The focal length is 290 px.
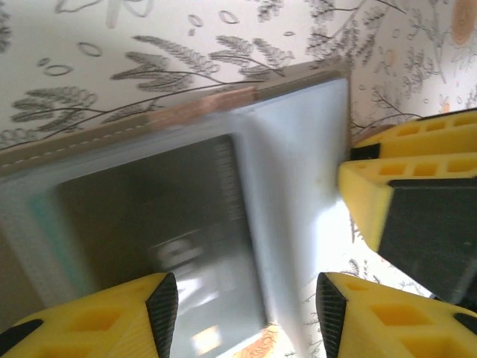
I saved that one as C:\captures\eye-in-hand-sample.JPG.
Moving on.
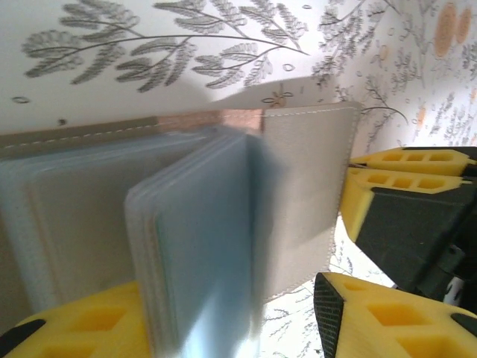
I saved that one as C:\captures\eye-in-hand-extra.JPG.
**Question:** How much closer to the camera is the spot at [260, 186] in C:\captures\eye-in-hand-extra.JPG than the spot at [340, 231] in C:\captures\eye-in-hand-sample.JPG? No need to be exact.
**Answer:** 36 mm

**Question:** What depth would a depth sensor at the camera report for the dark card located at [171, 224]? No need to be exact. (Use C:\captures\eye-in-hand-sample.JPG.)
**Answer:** ~99 mm

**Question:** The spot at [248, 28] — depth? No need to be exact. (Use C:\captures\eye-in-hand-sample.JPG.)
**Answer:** ~106 mm

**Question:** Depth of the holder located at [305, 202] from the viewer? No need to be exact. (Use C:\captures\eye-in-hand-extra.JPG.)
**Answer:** ~150 mm

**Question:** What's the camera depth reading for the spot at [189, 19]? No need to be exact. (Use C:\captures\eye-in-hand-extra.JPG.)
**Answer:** ~97 mm

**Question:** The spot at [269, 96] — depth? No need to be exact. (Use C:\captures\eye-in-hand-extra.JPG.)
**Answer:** ~129 mm

